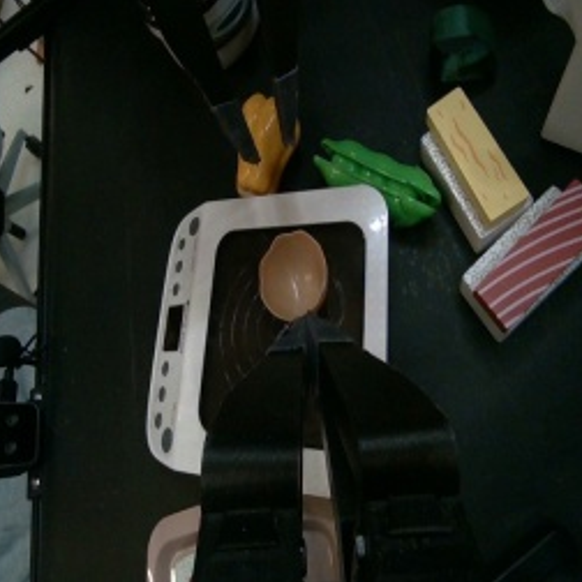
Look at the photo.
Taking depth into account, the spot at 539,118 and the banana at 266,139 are 19 centimetres apart.
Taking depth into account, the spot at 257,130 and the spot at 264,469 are 23 centimetres apart.
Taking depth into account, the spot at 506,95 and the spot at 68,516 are 43 centimetres apart.
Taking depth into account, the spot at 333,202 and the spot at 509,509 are 17 centimetres apart.
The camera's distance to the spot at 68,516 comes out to 31 centimetres.
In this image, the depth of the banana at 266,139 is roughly 27 centimetres.
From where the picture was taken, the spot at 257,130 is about 27 centimetres away.
